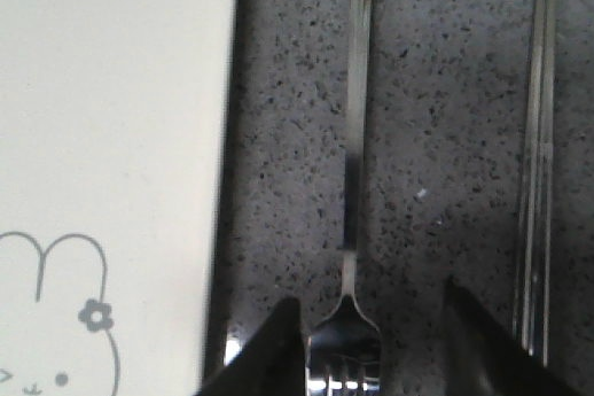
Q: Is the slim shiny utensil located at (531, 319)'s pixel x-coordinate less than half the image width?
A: no
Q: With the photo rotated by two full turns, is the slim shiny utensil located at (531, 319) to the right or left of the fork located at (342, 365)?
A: right
